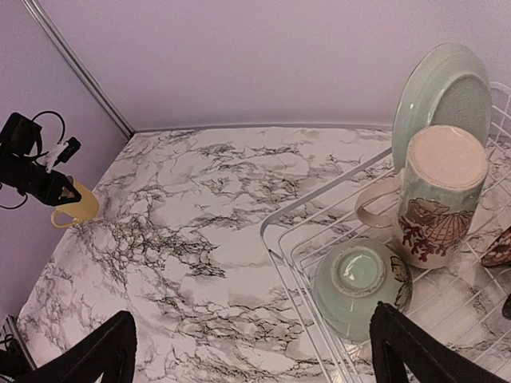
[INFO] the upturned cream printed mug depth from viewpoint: 18 cm
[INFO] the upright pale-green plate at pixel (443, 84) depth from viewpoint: 22 cm
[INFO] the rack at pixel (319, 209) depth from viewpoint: 40 cm
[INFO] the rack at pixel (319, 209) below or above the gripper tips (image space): above
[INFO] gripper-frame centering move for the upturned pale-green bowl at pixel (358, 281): 10 cm right, 9 cm down
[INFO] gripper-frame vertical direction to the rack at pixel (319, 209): down
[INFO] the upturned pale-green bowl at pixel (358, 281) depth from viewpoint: 24 cm
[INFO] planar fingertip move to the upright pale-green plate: 20 cm right, 9 cm up
